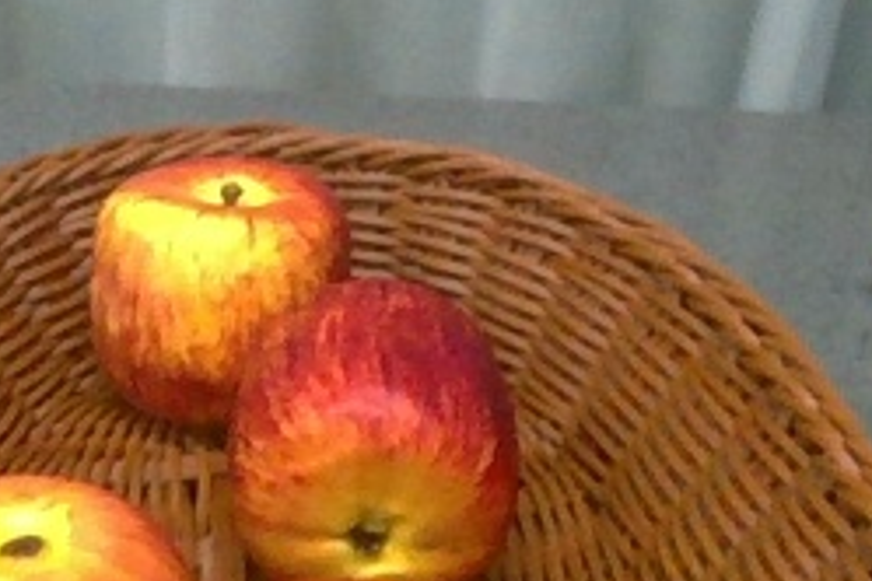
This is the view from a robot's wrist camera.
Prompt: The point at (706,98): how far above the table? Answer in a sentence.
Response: Measured up from the table, the point at (706,98) is at 0.0 cm.

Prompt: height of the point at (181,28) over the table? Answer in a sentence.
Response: Measured up from the table, the point at (181,28) is at 2.7 cm.

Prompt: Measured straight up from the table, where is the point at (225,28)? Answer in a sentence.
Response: Relative to the table, the height of the point at (225,28) is 2.7 cm.

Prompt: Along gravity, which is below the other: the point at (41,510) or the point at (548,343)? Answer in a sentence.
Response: Of the point at (41,510) and the point at (548,343), the point at (548,343) is lower.

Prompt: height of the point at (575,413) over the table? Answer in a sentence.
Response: Measured up from the table, the point at (575,413) is at 2.6 cm.

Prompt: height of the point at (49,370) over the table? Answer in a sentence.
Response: Relative to the table, the height of the point at (49,370) is 2.0 cm.

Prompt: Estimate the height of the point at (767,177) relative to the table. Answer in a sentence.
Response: Relative to the table, the height of the point at (767,177) is 0.0 cm.

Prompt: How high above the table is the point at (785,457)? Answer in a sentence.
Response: Measured up from the table, the point at (785,457) is at 5.7 cm.

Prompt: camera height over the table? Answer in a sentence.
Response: The camera is 23.1 cm above the table.

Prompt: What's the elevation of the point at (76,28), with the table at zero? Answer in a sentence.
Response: The point at (76,28) is 1.7 cm above the table.

